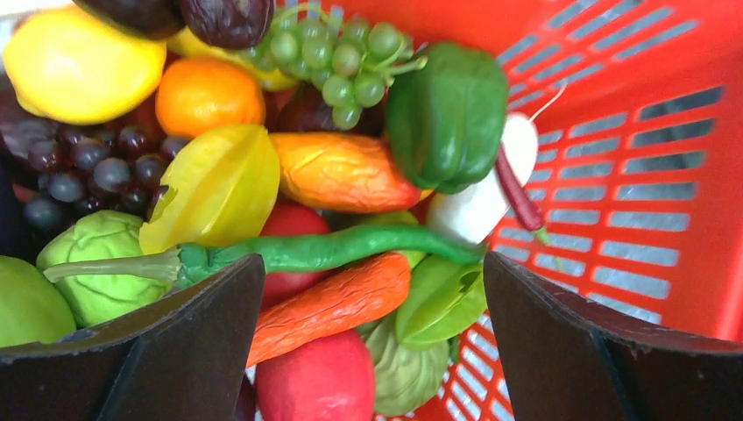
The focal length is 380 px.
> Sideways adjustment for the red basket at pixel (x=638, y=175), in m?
I'd say 0.145 m right.
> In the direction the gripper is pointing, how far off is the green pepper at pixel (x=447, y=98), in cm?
10.5 cm forward.
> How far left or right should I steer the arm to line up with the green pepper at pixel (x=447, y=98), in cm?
4.2 cm right.
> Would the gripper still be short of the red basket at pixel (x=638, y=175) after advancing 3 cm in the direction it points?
yes
